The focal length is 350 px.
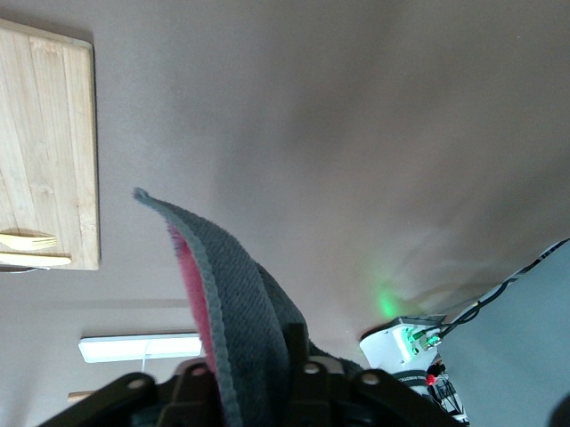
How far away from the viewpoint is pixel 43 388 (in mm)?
836

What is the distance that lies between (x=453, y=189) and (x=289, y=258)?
0.922 ft

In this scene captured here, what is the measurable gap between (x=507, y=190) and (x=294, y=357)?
21.76 inches

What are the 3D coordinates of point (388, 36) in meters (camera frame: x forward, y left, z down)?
(0.331, -0.098, -0.172)

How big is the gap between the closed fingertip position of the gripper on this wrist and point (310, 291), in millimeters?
529

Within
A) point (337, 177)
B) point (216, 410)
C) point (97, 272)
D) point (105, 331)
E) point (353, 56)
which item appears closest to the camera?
point (216, 410)

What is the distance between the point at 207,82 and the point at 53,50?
126 millimetres

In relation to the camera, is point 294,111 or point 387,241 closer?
point 294,111

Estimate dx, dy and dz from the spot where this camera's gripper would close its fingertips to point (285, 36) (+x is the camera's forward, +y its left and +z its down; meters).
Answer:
(0.152, -0.009, -0.224)

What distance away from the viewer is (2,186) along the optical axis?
0.36 m

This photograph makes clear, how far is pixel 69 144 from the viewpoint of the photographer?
34.2 cm

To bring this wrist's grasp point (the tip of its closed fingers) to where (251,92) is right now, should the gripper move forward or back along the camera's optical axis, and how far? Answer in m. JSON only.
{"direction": "forward", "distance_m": 0.187}

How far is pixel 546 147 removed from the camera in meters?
0.49

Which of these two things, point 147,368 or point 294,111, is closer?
point 294,111

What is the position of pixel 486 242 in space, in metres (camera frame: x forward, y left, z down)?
(0.660, -0.385, 0.053)

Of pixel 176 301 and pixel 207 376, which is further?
pixel 176 301

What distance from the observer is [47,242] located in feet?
1.44

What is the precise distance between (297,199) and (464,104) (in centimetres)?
23.8

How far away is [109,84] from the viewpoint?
320mm

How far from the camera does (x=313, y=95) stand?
36.5 cm

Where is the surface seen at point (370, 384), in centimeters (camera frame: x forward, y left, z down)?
(10.6, -2.6, 5.3)

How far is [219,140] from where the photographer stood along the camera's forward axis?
388mm

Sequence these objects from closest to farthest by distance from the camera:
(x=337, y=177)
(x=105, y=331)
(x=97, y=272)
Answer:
(x=337, y=177)
(x=97, y=272)
(x=105, y=331)

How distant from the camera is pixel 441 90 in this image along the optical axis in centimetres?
38.6

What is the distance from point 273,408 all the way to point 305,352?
2.3 centimetres

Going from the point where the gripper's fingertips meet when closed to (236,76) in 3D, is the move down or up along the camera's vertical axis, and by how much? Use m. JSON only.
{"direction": "up", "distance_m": 0.195}

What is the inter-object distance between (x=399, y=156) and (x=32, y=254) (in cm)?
50.0
